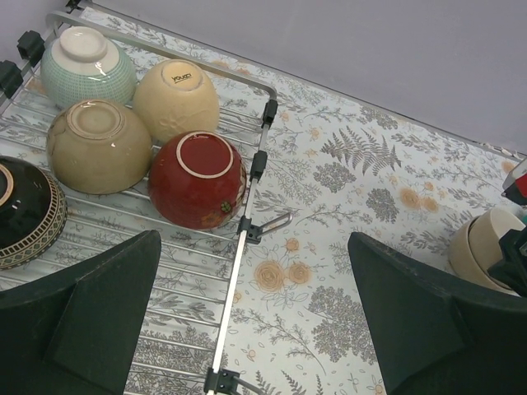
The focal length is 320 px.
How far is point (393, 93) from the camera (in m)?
0.619
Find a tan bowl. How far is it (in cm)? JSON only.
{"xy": [465, 267], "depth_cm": 45.0}
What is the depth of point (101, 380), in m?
0.096
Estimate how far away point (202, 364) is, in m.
0.343
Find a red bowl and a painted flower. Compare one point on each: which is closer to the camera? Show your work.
Red bowl: pixel (198, 176), depth ≈ 32.1 cm
Painted flower: pixel (269, 276), depth ≈ 40.8 cm
Depths: 32.1 < 40.8
Closer to the camera: red bowl
